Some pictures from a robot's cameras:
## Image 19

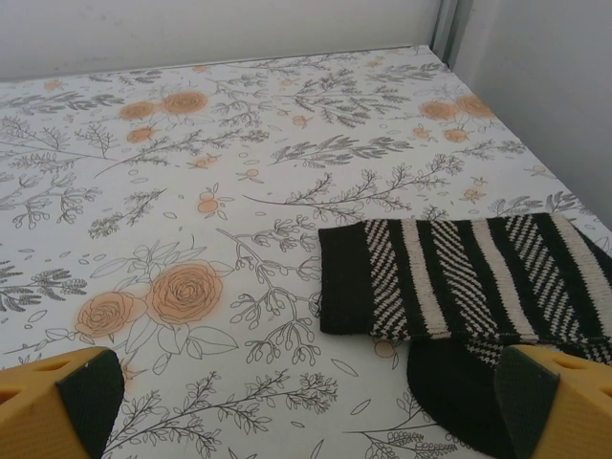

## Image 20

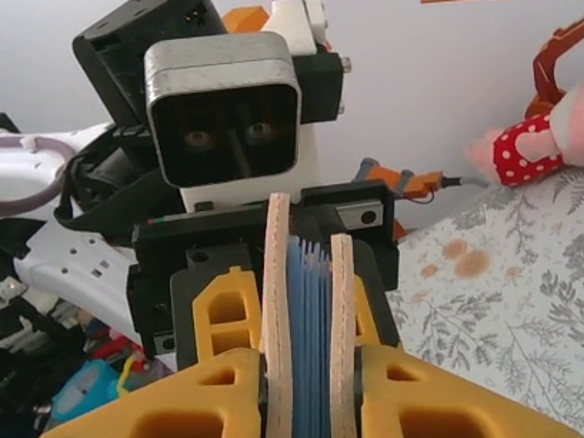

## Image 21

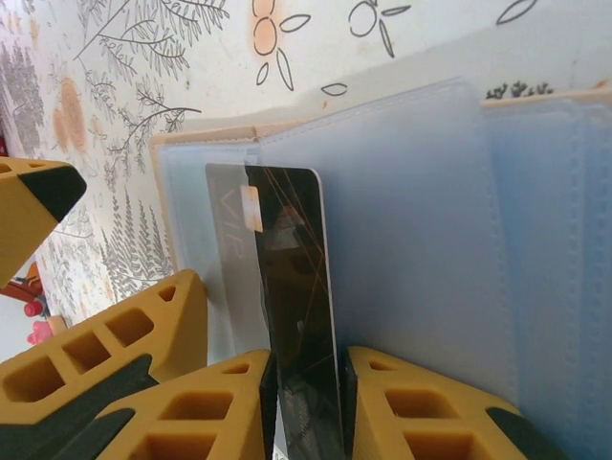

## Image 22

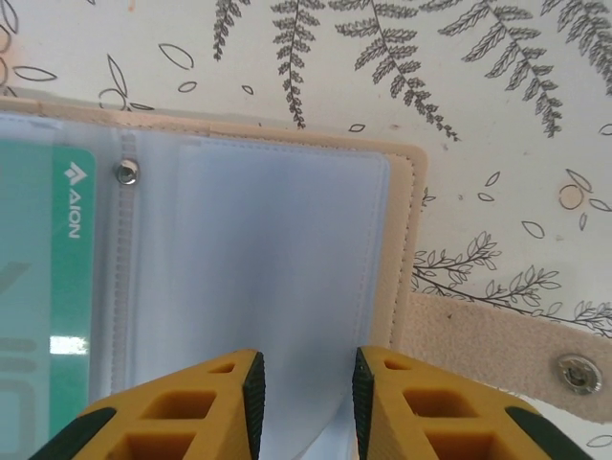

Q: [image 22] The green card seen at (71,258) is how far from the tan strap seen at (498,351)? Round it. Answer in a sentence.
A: The straight-line distance between the tan strap seen at (498,351) and the green card seen at (71,258) is 12cm.
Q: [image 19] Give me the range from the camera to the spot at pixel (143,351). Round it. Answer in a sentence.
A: The camera sees the spot at pixel (143,351) at a depth of 18cm.
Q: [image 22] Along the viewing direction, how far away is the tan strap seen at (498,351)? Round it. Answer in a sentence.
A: The image puts the tan strap seen at (498,351) at a depth of 11cm.
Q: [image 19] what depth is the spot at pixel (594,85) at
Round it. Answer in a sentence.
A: The camera sees the spot at pixel (594,85) at a depth of 33cm.
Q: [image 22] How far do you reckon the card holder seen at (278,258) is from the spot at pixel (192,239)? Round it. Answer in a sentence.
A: The segment joining the card holder seen at (278,258) and the spot at pixel (192,239) has a length of 2cm.
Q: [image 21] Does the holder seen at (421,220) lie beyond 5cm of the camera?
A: yes
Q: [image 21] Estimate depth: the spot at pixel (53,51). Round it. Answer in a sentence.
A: The image puts the spot at pixel (53,51) at a depth of 23cm.
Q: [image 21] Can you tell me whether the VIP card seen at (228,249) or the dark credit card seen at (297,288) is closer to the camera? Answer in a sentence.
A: In the depth comparison of the VIP card seen at (228,249) and the dark credit card seen at (297,288), the closer one is the dark credit card.
